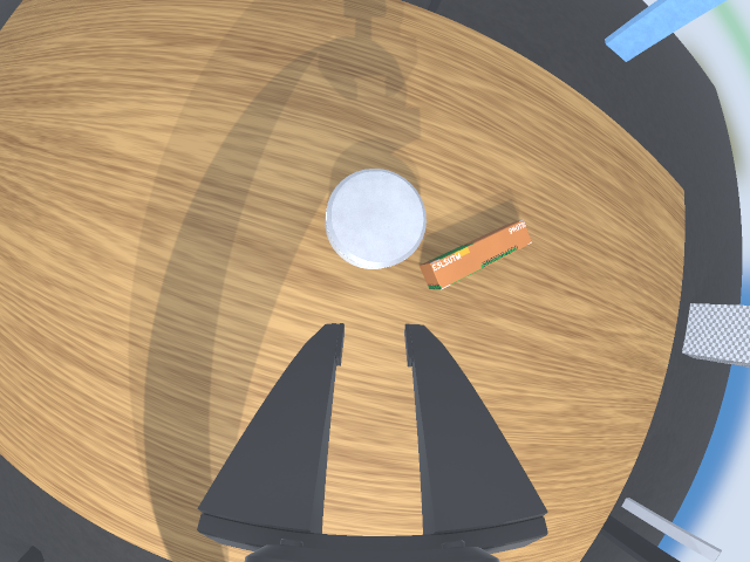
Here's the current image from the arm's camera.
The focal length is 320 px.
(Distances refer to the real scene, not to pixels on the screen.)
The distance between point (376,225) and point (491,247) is 0.109 m.
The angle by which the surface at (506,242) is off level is 0°.
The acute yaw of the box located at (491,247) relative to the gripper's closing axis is 25°.
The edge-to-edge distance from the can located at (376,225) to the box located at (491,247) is 0.017 m.
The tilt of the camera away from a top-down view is 11°.
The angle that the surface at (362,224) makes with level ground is 0°.
